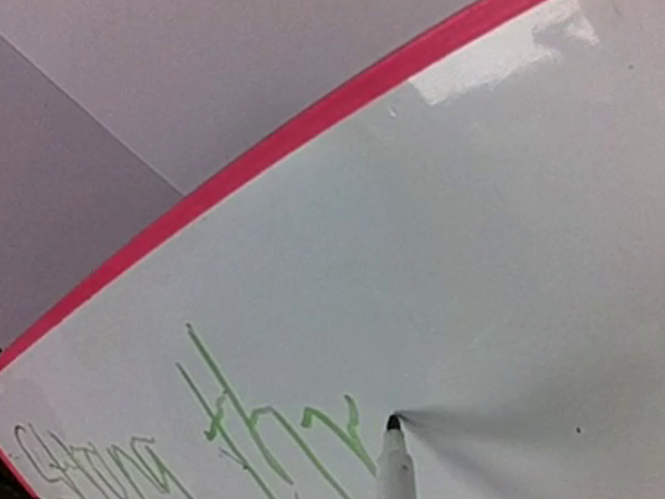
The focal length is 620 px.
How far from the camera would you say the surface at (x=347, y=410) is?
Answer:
Somewhere near 15.8 cm.
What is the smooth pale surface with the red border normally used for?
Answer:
It is normally used for writing or drawing on with pens that can be wiped off.
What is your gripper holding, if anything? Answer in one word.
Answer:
Marker
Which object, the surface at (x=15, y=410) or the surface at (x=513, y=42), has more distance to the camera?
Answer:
The surface at (x=15, y=410) lies farther out.
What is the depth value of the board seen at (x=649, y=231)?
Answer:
The depth is 10.6 cm.
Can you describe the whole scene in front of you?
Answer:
A pale writing surface with a curved red edge fills most of the view, with green handwriting near the lower left. A marker with a dark tip points up from the bottom and casts a shadow to the right. Beyond the red edge is a plain greyish-purple background.
